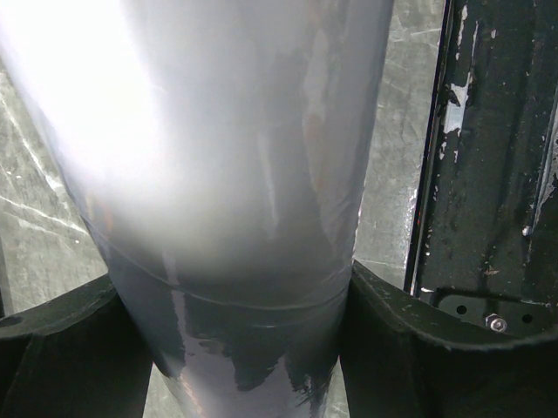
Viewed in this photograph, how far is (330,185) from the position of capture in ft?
0.214

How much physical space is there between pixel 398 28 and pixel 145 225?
23.3cm

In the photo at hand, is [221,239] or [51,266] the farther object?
[51,266]

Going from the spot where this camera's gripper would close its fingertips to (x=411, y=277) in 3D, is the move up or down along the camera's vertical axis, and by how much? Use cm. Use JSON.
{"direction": "down", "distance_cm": 2.8}

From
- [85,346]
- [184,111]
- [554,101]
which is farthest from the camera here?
[554,101]

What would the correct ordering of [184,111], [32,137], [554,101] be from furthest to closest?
1. [32,137]
2. [554,101]
3. [184,111]

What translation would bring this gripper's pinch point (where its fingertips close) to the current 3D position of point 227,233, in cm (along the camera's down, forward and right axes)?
(-1.4, -8.7, 0.3)

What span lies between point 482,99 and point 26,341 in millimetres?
261

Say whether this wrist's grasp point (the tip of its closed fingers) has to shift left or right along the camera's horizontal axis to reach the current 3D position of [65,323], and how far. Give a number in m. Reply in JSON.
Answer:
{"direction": "left", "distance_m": 0.032}

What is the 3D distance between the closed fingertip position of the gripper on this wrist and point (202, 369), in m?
0.065

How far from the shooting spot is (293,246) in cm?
6.7

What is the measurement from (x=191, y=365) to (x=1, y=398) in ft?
0.129

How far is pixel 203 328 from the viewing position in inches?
3.03

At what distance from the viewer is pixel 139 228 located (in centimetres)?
6.2

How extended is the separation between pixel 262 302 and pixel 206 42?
0.048m

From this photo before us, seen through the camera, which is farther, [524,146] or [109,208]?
[524,146]

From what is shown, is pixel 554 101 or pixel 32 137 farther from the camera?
pixel 32 137

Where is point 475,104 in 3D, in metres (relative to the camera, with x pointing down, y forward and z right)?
(-0.065, 0.239, 0.123)

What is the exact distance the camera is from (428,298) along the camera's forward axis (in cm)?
25.6

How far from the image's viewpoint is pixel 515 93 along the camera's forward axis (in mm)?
235

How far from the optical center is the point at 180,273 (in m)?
0.068

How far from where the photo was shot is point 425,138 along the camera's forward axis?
0.246 m

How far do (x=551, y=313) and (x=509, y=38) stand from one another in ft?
0.574

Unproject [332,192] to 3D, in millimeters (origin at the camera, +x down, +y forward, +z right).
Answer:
(-3, 66, 9)

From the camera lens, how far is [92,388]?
8.1cm

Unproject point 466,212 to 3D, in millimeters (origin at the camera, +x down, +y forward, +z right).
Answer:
(3, 248, 121)

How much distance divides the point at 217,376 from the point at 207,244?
0.043 meters
